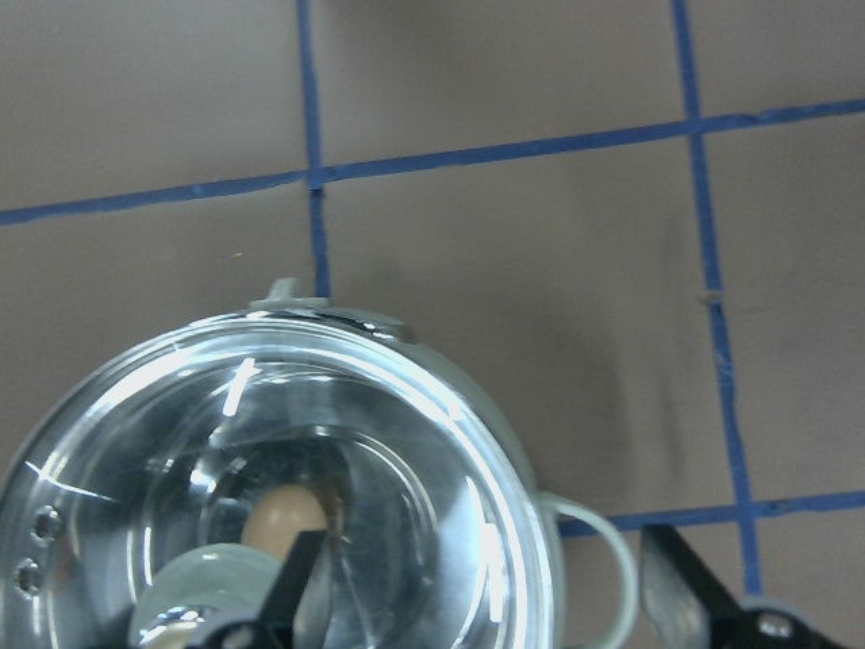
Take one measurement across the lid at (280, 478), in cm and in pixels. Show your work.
Physical span ≈ 22.0 cm
Endpoints: (10, 478), (525, 478)
Apparent span = 525 − 10 = 515 px
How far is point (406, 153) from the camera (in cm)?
40.3
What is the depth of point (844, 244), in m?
0.378
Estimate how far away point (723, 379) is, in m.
0.377
